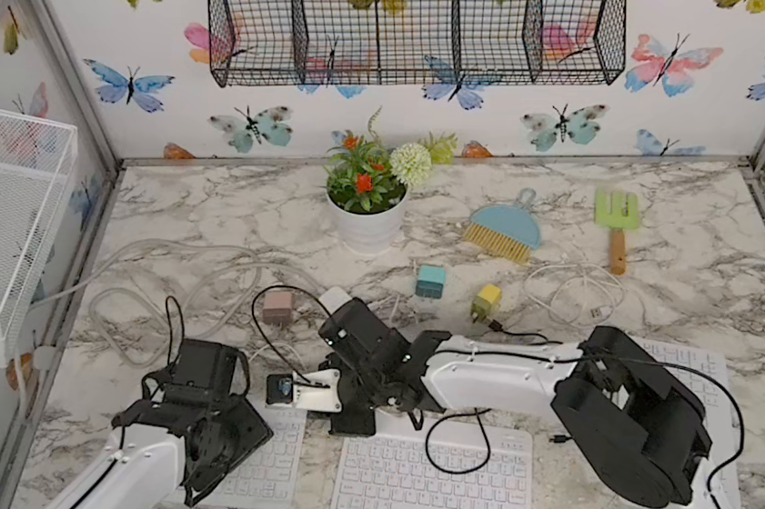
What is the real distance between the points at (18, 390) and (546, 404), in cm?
69.4
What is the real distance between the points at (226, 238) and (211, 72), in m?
0.315
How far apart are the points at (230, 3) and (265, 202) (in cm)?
34.2
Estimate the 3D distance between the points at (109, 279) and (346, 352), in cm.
50.9
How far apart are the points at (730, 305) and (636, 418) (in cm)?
57.1
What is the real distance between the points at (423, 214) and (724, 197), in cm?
52.4
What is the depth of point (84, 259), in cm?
116.2
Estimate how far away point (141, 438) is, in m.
0.594
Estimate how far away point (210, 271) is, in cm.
108.6
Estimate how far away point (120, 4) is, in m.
1.030
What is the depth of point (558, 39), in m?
1.033
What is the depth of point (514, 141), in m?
1.248
